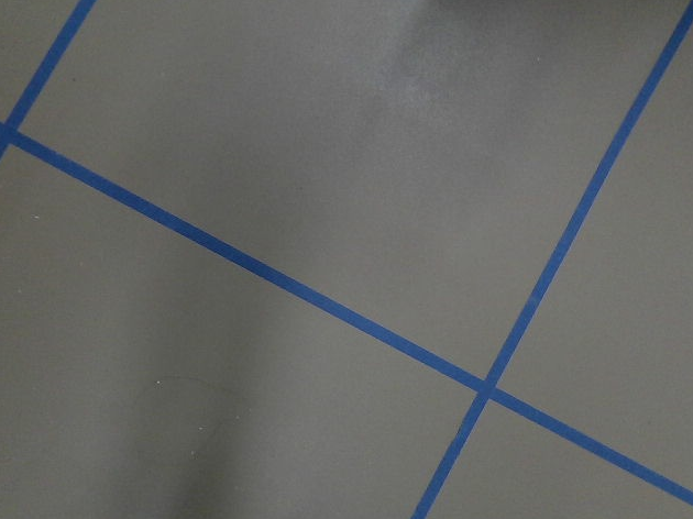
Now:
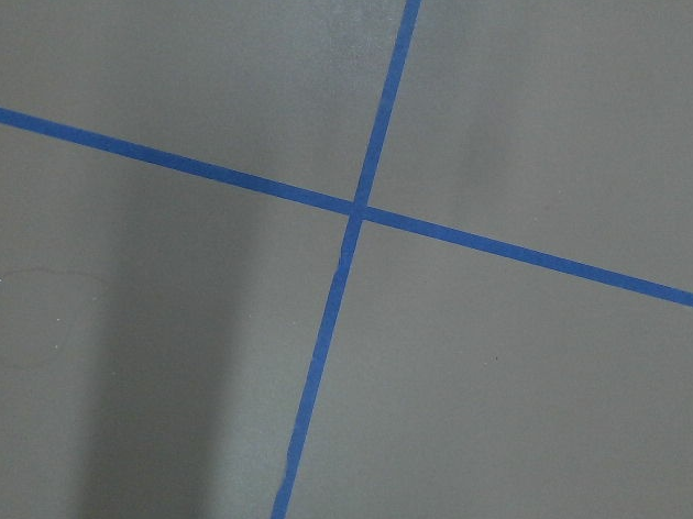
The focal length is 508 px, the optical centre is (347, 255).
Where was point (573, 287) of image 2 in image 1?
[656, 498]
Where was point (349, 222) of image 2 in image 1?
[476, 398]
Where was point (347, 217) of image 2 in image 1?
[475, 392]
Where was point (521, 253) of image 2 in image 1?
[618, 458]
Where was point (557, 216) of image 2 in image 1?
[656, 431]
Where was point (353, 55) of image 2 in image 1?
[515, 251]
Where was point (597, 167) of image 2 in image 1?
out of view
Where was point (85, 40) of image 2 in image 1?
[288, 186]
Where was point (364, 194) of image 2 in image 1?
[495, 376]
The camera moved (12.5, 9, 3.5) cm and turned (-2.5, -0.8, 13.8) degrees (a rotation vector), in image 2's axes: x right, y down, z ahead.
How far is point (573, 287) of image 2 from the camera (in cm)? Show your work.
Same point in image 1: (656, 498)
Lens distortion: small
Without the rotation = (656, 498) rotated by (2.5, 0.8, -13.8) degrees = (707, 393)
Parallax in x = 707 - 573 = 134 px
Pixels from centre = 707 - 347 = 360 px
Depth = (focal length * move right - pixels from centre * move ahead) / parallax = (508 * 12.5 - 360 * 3.5) / 134 = (6350 - 1260) / 134 = 5090 / 134 = 38.0 cm
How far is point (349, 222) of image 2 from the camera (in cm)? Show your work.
Same point in image 1: (476, 398)
Lens distortion: small
Without the rotation = (476, 398) rotated by (2.5, 0.8, -13.8) degrees = (510, 340)
Parallax in x = 510 - 349 = 161 px
Pixels from centre = 510 - 347 = 163 px
Depth = (focal length * move right - pixels from centre * move ahead) / parallax = (508 * 12.5 - 163 * 3.5) / 161 = (6350 - 570.5) / 161 = 5779.5 / 161 = 35.9 cm
